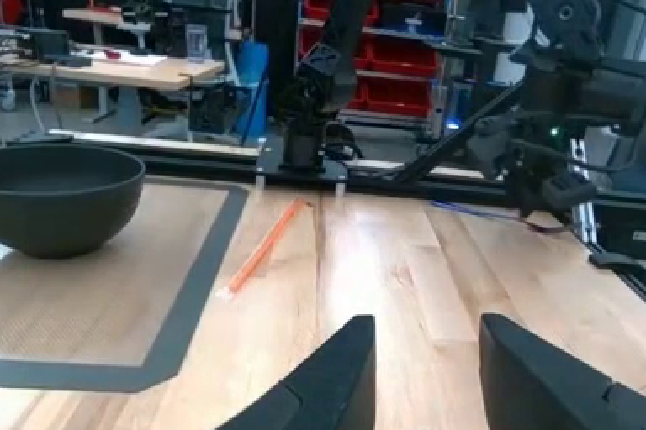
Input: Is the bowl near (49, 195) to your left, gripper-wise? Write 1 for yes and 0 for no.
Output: 1
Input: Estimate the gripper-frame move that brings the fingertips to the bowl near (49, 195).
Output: left: 263 mm; down: 47 mm; forward: 302 mm
